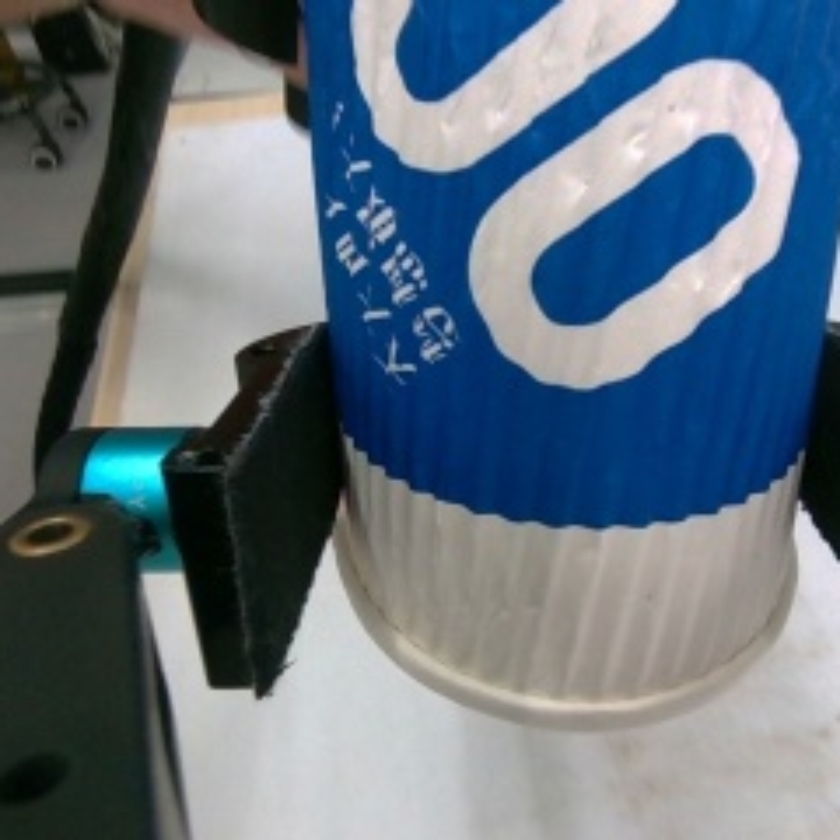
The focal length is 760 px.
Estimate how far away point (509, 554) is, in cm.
8.9
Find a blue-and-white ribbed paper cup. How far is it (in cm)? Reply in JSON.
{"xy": [582, 148], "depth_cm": 7.1}
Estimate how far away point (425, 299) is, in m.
0.080
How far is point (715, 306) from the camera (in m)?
0.078
